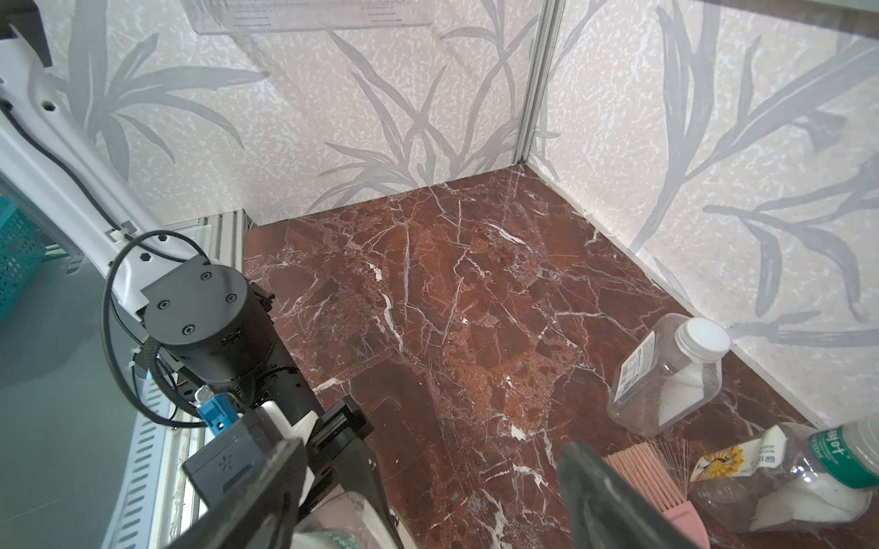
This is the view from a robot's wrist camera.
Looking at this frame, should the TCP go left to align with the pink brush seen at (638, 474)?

No.

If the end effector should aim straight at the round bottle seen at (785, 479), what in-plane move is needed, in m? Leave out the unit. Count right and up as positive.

+0.312, -0.181

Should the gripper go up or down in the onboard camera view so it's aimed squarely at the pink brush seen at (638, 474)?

down

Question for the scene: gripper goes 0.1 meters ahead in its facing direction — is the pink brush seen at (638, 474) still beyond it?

Yes.

